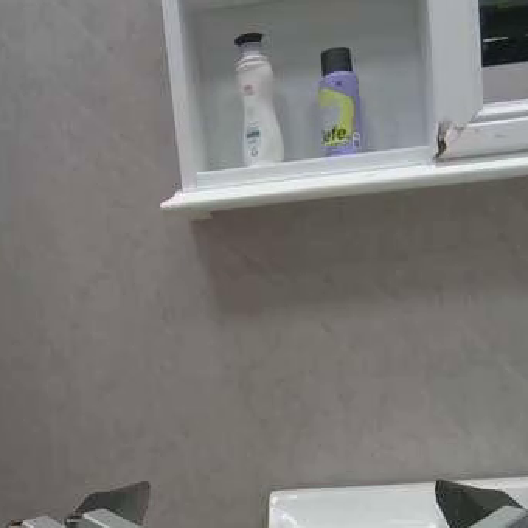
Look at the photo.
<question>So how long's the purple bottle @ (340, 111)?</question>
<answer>Approx. 0.114 m.</answer>
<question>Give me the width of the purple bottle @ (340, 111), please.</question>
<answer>Approx. 0.044 m.</answer>
